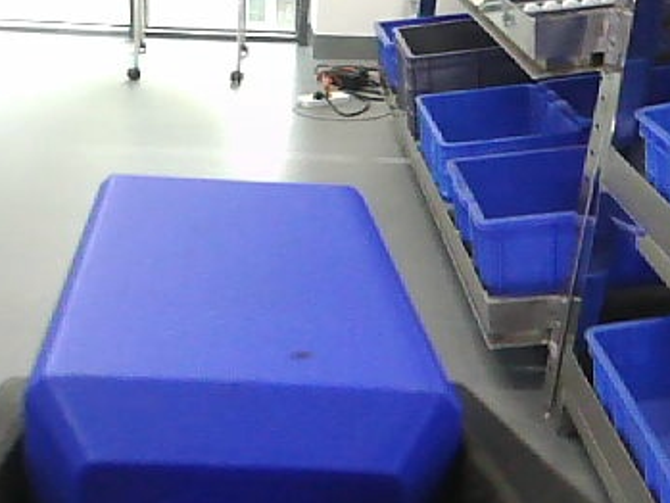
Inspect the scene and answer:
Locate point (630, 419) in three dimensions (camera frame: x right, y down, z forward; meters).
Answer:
(0.435, 0.249, 1.480)

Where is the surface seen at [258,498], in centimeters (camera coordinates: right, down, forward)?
(-0.7, 2.3, 9.0)

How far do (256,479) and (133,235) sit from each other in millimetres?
55

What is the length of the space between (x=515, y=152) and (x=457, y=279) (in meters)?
0.412

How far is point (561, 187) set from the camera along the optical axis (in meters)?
2.181

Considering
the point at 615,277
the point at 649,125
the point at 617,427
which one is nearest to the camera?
the point at 649,125

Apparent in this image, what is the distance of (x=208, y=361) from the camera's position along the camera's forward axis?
0.102 metres

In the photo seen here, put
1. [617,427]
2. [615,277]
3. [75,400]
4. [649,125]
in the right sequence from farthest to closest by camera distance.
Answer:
[615,277]
[617,427]
[649,125]
[75,400]

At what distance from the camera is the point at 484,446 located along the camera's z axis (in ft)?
0.337

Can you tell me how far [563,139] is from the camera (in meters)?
2.264

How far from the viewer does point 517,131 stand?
2.671m

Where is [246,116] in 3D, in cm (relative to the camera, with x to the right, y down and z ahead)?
(-33.4, -51.5, 356.6)

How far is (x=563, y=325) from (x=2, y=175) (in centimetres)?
183.4

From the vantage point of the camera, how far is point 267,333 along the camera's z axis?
0.354ft

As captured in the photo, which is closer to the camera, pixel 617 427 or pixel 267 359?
pixel 267 359

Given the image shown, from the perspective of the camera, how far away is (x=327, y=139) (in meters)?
3.377

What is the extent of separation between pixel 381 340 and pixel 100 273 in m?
0.036

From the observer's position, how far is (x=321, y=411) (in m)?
0.097

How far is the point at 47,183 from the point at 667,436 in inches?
76.77

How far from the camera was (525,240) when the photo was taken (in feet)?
6.151

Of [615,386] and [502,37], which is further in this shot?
[502,37]

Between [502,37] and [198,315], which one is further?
[502,37]

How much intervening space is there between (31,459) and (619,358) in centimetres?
165.8
